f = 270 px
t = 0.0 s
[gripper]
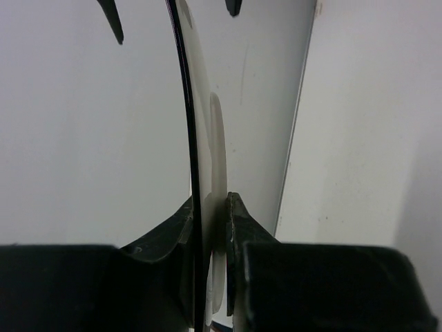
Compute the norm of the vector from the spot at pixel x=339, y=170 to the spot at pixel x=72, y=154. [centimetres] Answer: 61.7 cm
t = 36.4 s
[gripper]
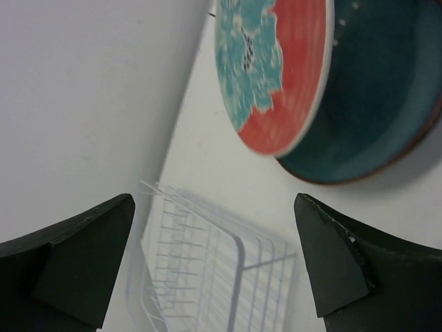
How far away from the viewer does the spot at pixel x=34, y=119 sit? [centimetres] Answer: 64.5 cm
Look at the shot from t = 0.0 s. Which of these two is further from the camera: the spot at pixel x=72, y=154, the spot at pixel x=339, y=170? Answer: The spot at pixel x=72, y=154
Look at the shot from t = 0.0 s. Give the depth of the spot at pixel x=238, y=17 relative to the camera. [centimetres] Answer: 71.4 cm
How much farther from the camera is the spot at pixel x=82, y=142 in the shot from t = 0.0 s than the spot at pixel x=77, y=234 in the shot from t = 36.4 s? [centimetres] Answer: 57.7 cm
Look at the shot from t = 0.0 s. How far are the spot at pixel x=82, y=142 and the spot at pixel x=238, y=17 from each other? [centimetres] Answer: 51.7 cm
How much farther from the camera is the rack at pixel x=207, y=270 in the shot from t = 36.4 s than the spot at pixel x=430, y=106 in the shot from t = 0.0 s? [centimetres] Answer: 20.2 cm
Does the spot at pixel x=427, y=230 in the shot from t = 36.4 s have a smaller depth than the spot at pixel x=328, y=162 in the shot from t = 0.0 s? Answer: Yes
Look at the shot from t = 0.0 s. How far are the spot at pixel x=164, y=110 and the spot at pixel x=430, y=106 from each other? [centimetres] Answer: 55.4 cm
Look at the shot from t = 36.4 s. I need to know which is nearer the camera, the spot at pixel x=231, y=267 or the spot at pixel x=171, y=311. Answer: The spot at pixel x=231, y=267
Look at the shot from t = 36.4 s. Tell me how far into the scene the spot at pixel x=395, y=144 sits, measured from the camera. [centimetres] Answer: 24.0 cm
